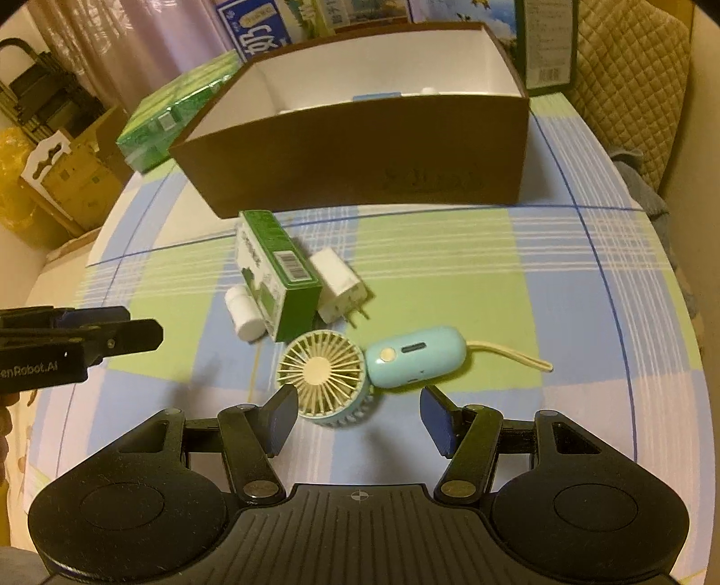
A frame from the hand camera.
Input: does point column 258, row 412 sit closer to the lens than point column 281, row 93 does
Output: yes
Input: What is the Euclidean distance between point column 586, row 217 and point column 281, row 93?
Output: around 18.2 in
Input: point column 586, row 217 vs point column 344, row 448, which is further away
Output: point column 586, row 217
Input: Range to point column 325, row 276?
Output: around 10.6 in
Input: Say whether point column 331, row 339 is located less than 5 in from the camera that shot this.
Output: no
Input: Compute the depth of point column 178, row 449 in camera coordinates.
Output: around 2.6 in
